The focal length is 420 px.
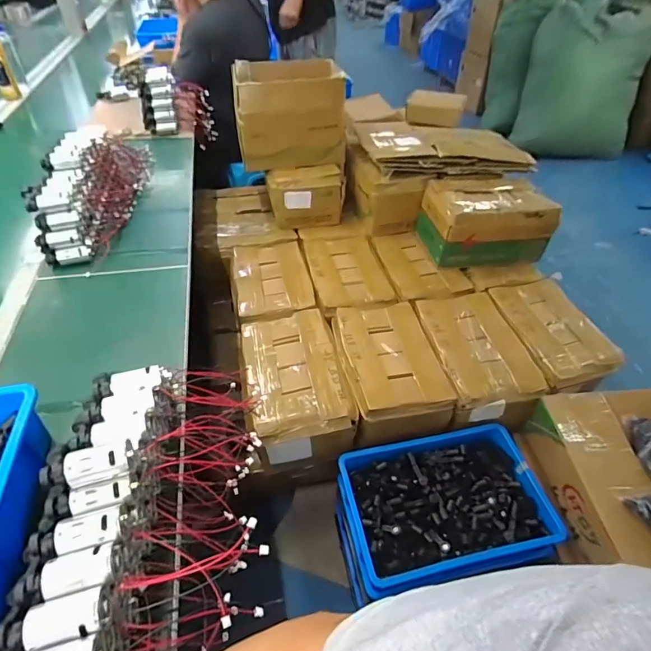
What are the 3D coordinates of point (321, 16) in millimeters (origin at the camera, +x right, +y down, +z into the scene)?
(-18, -1358, 1867)

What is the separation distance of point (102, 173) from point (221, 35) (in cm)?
92.4

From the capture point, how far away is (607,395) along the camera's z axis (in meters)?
1.018

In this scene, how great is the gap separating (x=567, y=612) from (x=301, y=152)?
1.400 metres

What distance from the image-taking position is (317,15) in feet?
6.094

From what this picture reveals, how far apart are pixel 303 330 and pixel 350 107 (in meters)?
1.271

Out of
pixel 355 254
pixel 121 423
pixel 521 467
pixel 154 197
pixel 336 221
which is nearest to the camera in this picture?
pixel 121 423

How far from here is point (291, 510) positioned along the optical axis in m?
1.202

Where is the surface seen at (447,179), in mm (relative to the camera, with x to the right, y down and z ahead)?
(395, -473, 1376)

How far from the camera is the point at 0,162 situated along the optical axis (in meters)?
1.490

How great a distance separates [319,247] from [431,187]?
0.400m

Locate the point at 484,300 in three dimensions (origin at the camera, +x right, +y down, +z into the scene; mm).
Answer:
(459, -72, 1223)

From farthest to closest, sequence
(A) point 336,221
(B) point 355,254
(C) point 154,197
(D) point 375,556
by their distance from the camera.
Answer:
(A) point 336,221, (B) point 355,254, (C) point 154,197, (D) point 375,556

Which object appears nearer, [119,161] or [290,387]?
[290,387]

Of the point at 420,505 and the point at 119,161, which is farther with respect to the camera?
the point at 119,161

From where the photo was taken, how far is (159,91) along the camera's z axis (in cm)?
138.5

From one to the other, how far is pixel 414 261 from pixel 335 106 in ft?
1.763

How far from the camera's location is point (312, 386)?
100.3 cm

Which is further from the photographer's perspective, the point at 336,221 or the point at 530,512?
the point at 336,221

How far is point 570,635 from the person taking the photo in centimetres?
16.9

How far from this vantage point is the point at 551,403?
38.98 inches

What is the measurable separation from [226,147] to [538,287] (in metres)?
1.484

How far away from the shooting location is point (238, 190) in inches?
69.04
